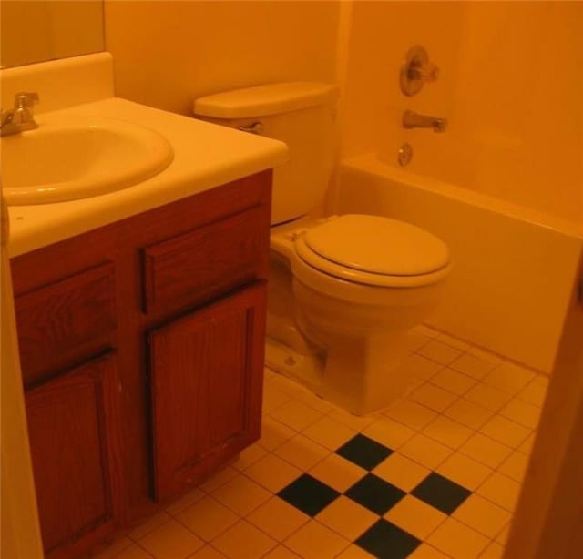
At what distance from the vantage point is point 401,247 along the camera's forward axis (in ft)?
6.61

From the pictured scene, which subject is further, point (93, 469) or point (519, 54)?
point (519, 54)

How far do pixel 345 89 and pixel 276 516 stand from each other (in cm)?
122

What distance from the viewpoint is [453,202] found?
235cm

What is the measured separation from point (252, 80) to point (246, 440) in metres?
0.92

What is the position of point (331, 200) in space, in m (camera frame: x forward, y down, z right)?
(2.57, -0.24, 0.12)

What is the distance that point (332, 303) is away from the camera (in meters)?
1.98

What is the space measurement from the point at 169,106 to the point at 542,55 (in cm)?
127

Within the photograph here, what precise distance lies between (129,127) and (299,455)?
863 millimetres

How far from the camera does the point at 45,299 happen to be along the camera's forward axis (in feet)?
4.16

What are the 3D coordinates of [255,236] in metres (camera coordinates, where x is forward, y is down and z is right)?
(1.63, -0.08, -0.07)

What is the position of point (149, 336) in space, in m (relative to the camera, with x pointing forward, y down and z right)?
(1.48, 0.10, -0.25)

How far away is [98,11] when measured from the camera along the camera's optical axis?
5.69 feet

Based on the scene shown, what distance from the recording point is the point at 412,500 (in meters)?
1.86

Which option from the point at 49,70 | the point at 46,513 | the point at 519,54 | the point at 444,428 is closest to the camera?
the point at 46,513

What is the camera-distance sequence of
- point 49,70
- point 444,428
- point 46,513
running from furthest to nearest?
point 444,428, point 49,70, point 46,513

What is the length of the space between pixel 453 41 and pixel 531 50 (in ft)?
0.82

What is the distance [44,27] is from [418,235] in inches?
38.7

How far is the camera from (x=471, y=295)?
94.5 inches

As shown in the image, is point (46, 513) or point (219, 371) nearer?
point (46, 513)

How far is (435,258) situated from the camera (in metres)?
1.98

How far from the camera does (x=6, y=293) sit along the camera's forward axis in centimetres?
75

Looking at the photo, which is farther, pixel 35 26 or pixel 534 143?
pixel 534 143
